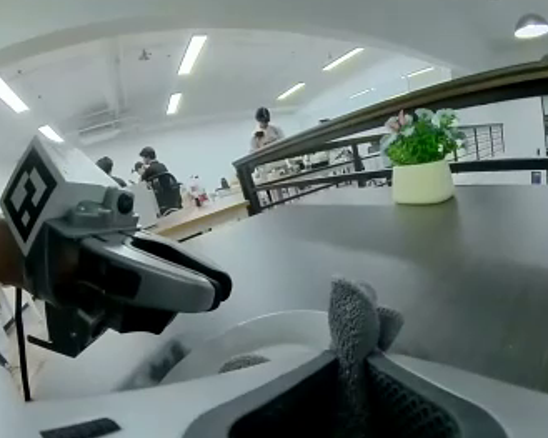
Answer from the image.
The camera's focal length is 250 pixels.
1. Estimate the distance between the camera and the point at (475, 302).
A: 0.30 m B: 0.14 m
B
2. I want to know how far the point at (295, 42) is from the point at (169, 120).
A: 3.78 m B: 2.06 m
A
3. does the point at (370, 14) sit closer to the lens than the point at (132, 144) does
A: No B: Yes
B
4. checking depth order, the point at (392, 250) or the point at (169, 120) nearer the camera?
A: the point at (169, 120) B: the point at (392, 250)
B
